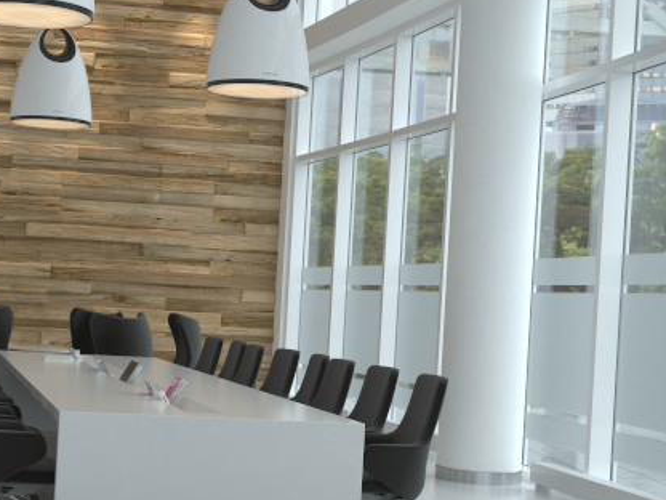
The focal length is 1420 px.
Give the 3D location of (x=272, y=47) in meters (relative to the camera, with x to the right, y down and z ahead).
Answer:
(-0.50, -1.65, 11.67)

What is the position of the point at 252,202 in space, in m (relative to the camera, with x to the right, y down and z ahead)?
(-1.05, -0.61, 18.34)

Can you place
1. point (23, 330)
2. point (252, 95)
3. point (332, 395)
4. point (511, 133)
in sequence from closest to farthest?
point (332, 395), point (511, 133), point (252, 95), point (23, 330)

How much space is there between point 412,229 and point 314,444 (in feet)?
26.8

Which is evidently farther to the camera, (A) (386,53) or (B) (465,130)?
(A) (386,53)

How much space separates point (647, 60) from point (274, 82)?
3.00 metres

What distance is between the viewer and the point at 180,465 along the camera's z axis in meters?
6.74

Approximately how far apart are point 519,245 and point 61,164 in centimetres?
818

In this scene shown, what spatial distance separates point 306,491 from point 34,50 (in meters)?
8.95

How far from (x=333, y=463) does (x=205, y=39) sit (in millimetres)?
11980

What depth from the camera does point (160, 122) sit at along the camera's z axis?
59.3ft

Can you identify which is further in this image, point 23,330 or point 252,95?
point 23,330

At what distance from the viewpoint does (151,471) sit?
22.0ft

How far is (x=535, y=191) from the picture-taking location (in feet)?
37.5

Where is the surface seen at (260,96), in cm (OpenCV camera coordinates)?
(-64, -132, 1237)

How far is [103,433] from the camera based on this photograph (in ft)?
21.8

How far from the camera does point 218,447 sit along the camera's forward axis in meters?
6.79

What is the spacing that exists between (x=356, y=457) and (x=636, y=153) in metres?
4.48

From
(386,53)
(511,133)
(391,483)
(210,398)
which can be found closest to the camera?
(391,483)

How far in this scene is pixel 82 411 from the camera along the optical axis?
667 centimetres

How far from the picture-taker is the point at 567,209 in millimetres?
11632

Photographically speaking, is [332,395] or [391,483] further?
[332,395]

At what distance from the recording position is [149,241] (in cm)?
1796
